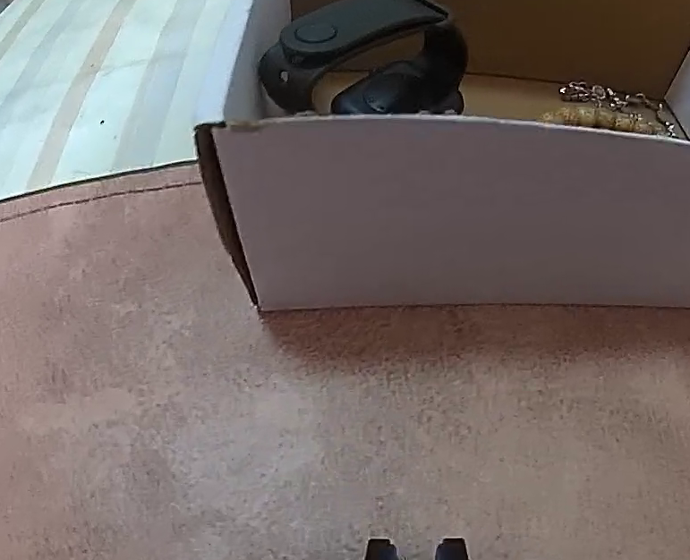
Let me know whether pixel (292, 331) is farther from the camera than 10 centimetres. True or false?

true

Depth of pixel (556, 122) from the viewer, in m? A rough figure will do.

0.20 metres

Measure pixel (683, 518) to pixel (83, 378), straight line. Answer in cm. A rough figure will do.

18 centimetres

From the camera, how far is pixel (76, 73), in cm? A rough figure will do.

24 centimetres

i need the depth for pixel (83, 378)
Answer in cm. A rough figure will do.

15 centimetres

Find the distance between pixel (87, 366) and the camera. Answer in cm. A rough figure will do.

15 centimetres

